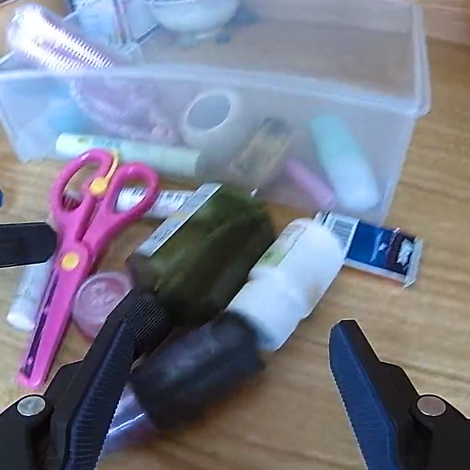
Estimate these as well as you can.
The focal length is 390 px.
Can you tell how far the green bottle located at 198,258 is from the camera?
~142 mm.

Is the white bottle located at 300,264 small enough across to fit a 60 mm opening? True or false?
True.

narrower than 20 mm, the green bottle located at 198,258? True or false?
False.

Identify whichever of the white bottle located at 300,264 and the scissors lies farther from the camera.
The scissors.

